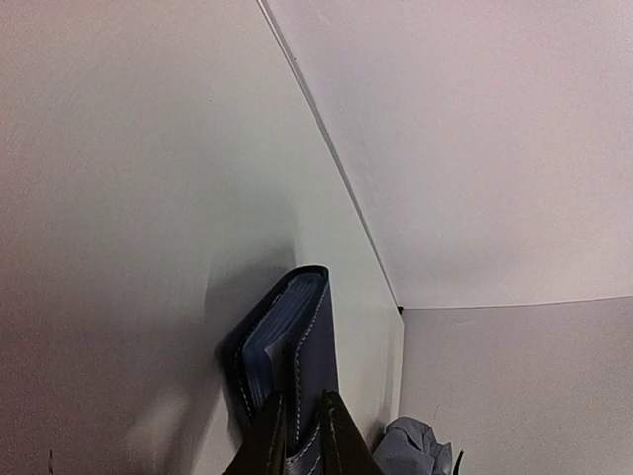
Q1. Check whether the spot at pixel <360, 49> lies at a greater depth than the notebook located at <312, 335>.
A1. Yes.

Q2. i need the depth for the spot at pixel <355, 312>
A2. 29.9 centimeters.

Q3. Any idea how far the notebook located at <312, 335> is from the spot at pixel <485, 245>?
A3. ~47.3 centimeters

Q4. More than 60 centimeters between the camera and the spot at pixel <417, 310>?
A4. Yes.

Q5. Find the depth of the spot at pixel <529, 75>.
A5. I'd estimate 19.7 centimeters.

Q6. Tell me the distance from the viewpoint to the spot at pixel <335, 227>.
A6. 24.0 centimeters.

